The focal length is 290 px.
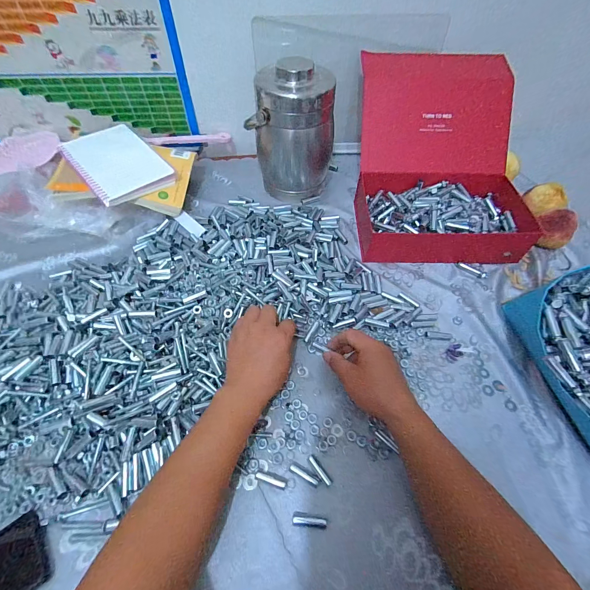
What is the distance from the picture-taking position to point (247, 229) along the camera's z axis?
57.4cm

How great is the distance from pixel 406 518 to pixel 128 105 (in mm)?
909

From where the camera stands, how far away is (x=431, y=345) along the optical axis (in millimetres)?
469

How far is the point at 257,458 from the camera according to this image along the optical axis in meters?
0.376

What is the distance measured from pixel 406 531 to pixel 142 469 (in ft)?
1.064

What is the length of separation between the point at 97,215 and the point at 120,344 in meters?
0.334

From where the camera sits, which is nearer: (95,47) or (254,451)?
(254,451)

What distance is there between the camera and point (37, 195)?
59.5cm

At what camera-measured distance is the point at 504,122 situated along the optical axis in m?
0.575

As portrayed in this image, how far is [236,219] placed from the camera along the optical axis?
601 mm

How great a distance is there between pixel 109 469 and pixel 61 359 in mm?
171

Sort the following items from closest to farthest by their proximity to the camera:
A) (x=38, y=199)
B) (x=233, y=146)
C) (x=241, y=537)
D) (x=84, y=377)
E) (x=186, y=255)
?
(x=241, y=537) < (x=84, y=377) < (x=186, y=255) < (x=38, y=199) < (x=233, y=146)

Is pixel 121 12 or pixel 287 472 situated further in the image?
pixel 121 12

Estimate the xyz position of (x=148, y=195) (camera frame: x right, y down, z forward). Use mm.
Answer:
(-291, -198, 583)

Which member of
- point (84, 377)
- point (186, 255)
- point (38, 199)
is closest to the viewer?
point (84, 377)

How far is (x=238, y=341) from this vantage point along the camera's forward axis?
383mm

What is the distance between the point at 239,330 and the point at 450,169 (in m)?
0.548

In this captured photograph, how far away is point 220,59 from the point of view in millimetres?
611

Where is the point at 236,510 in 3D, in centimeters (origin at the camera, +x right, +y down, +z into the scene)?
(-6.9, 25.7, 34.8)

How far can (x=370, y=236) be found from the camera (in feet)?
1.888

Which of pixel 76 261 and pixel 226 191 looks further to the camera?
pixel 226 191

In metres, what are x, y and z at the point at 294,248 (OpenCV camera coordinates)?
(-0.001, -0.085, 0.540)

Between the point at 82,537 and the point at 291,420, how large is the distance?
0.268 metres
